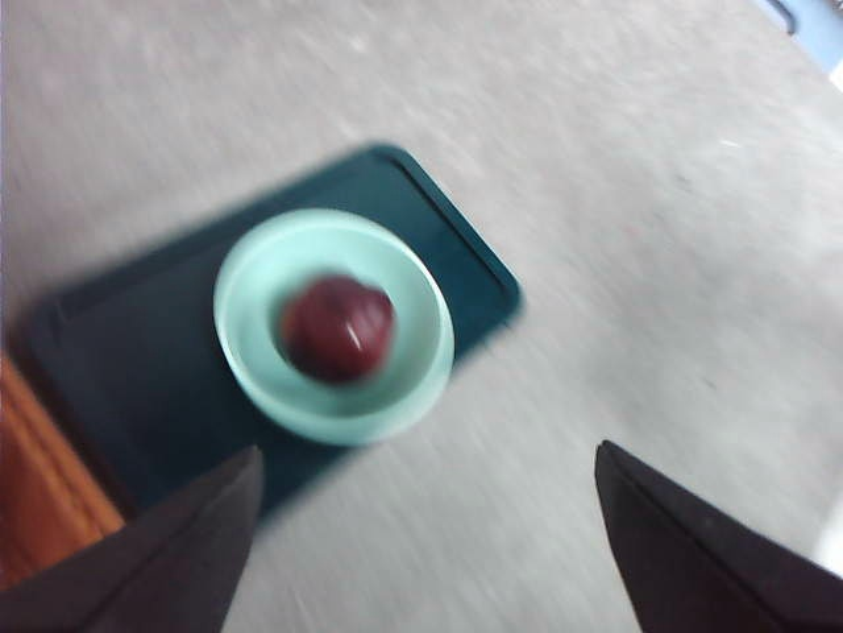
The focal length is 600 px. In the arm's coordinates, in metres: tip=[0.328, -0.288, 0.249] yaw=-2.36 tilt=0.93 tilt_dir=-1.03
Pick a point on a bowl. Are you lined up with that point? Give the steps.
Bowl: at (297, 247)
Where the gripper would land if lowered straight down: (307, 590)
Error right in the image: about -0.029 m
Error up in the image: about 0.174 m
Image right, in the arm's axes = (cos(yaw), sin(yaw)) = (cos(-2.36), sin(-2.36)) = (-0.710, -0.704)
Image up, in the arm's axes = (-sin(yaw), cos(yaw)) = (0.704, -0.710)
Move = error right * image right + error up * image up = -0.029 * (-0.710, -0.704) + 0.174 * (0.704, -0.710) = (0.143, -0.103) m
Target = tip + move = (0.328, -0.288) + (0.143, -0.103) = (0.471, -0.391) m
Distance to move = sqrt(0.143^2 + (-0.103)^2) = 0.176 m
Lined up (within 0.02 m)? 0.176 >= 0.02, so no
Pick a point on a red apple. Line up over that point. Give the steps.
Red apple: at (337, 323)
Where the gripper would land if lowered straight down: (307, 590)
Error right in the image: about -0.003 m
Error up in the image: about 0.122 m
Image right, in the arm's axes = (cos(yaw), sin(yaw)) = (cos(-2.36), sin(-2.36)) = (-0.710, -0.704)
Image up, in the arm's axes = (-sin(yaw), cos(yaw)) = (0.704, -0.710)
Move = error right * image right + error up * image up = -0.003 * (-0.710, -0.704) + 0.122 * (0.704, -0.710) = (0.088, -0.085) m
Target = tip + move = (0.328, -0.288) + (0.088, -0.085) = (0.416, -0.373) m
Distance to move = sqrt(0.088^2 + (-0.085)^2) = 0.122 m
Already lined up (within 0.02 m)? 0.122 >= 0.02, so no
